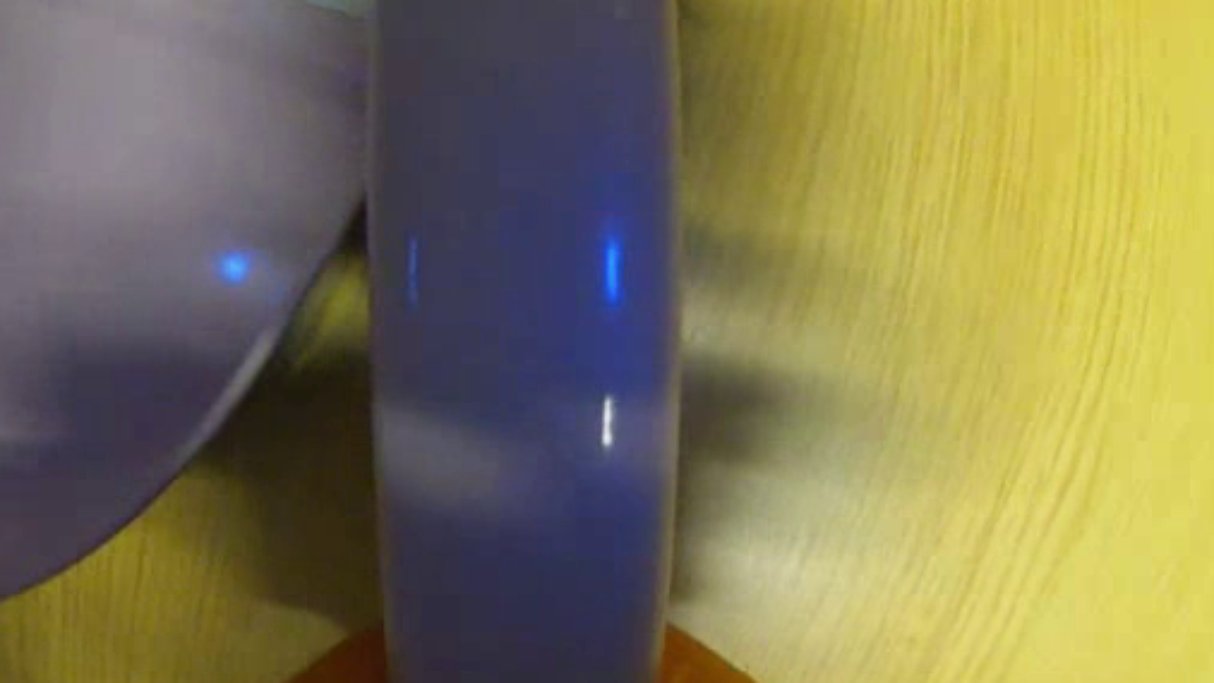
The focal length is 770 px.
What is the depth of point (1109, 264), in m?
0.117
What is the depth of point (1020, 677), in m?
0.124
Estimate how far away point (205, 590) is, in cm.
14.4
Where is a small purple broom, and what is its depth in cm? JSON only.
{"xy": [524, 260], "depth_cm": 7.9}
